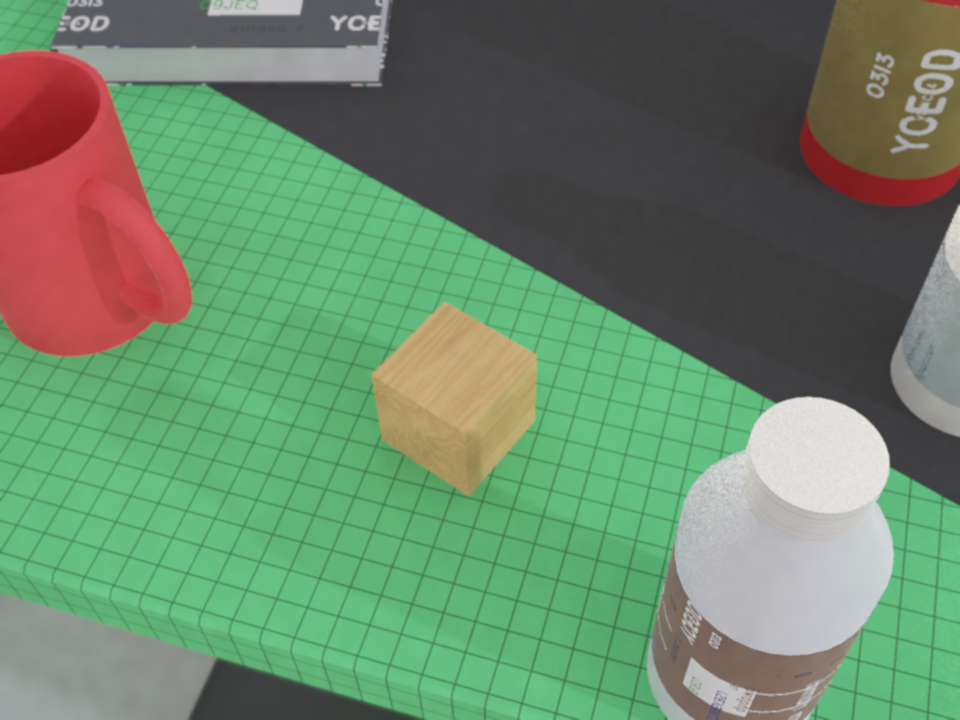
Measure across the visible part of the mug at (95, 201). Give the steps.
Real size ≈ 10.4 cm
Endpoints: (95, 352), (96, 70)
Apparent size = √((96 - 95)² + (352 - 70)²) = 282 px
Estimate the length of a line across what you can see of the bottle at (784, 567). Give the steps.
Real size ≈ 5.0 cm
Endpoints: (674, 541), (882, 592)
Apparent size = √((882 - 674)² + (592 - 541)²) = 214 px
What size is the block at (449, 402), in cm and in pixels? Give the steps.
Real size ≈ 5.3 cm
Endpoints: (412, 459), (496, 332)
Apparent size = √((496 - 412)² + (459 - 332)²) = 152 px
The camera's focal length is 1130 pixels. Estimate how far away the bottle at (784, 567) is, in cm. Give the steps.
Depth = focal length · real size / apparent size = 1130 · 5.0 / 214 = 26.4 cm
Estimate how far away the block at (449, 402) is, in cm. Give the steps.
Depth = focal length · real size / apparent size = 1130 · 5.3 / 152 = 39.4 cm
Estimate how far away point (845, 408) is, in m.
0.255
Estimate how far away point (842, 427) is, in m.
0.251
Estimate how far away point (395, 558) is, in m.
0.371
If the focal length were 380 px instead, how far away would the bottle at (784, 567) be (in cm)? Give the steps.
Depth = focal length · real size / apparent size = 380 · 5.0 / 214 = 8.9 cm
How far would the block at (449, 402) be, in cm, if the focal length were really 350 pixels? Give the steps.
Depth = focal length · real size / apparent size = 350 · 5.3 / 152 = 12.2 cm
